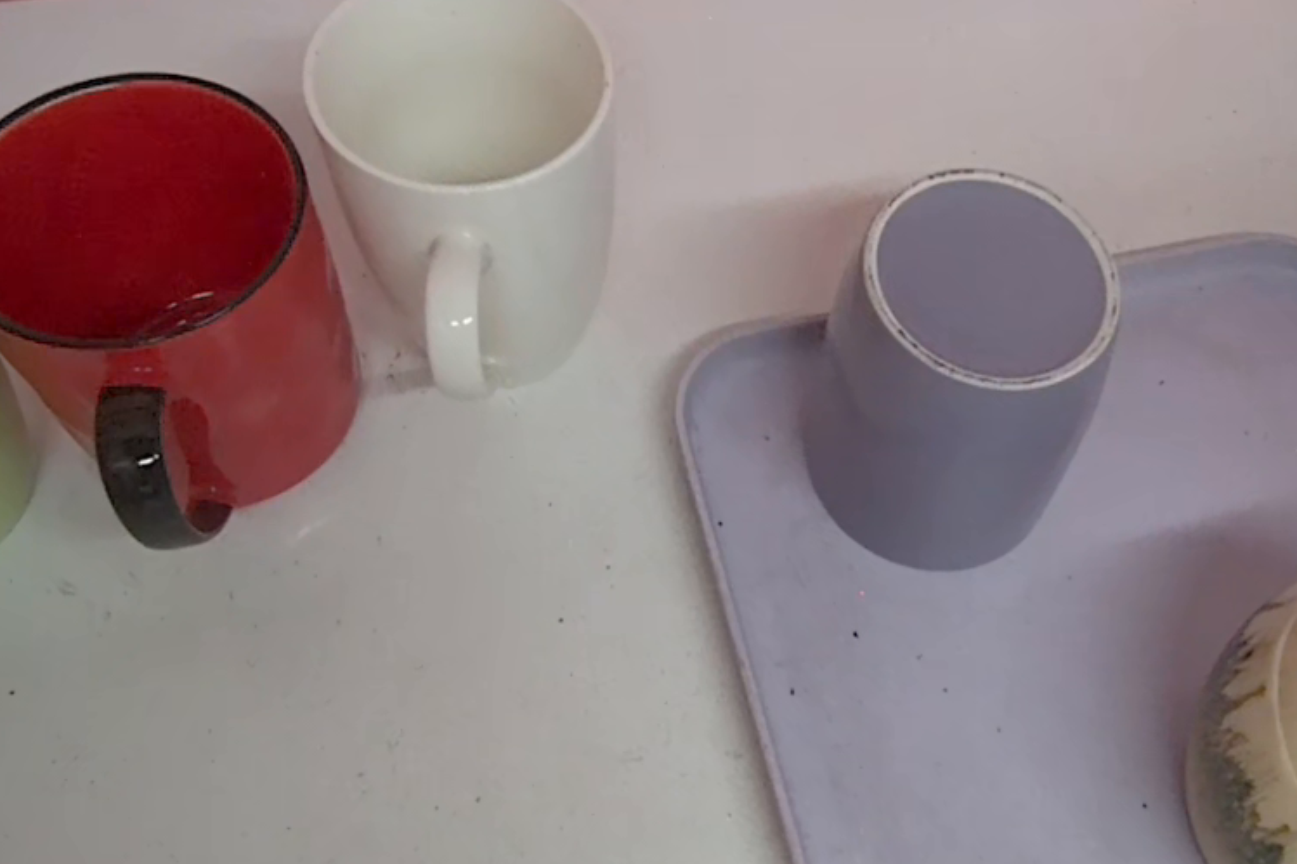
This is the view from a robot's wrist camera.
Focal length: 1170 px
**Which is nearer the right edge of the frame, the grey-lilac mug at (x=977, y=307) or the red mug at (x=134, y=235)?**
The grey-lilac mug

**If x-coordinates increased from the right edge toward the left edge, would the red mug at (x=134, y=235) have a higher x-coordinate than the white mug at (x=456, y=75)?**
Yes

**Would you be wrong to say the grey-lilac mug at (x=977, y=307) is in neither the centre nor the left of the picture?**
No

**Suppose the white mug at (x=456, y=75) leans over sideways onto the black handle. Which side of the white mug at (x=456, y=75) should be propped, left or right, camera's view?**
Left

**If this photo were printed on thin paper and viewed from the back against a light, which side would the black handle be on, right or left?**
Right

